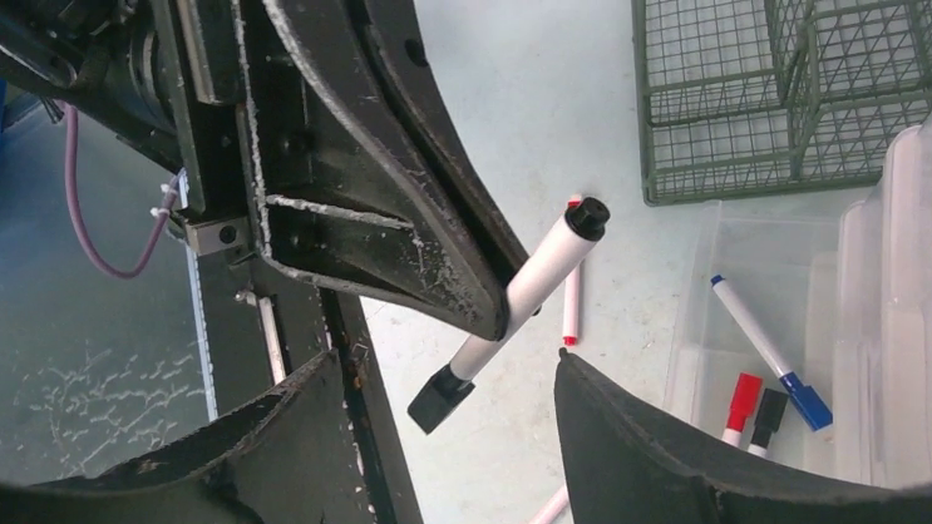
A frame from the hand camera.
<question>Seen from the wrist camera, is moving the red-capped marker seen at (x=749, y=382) toward the red marker seen at (x=568, y=319) a move to the right or to the left?</question>
<answer>left</answer>
<question>For the gripper to line itself up with the blue marker seen at (x=815, y=414), does it need to move left or right?</question>
<answer>right</answer>
<question>If the gripper moves 4 cm forward, will its fingertips overshoot the red-capped marker seen at (x=749, y=382)? (yes/no)</question>
<answer>no</answer>
<question>Hey, if I nudge the gripper 8 cm forward, are the fingertips going to end up past the blue marker seen at (x=815, y=414)? (yes/no)</question>
<answer>yes</answer>
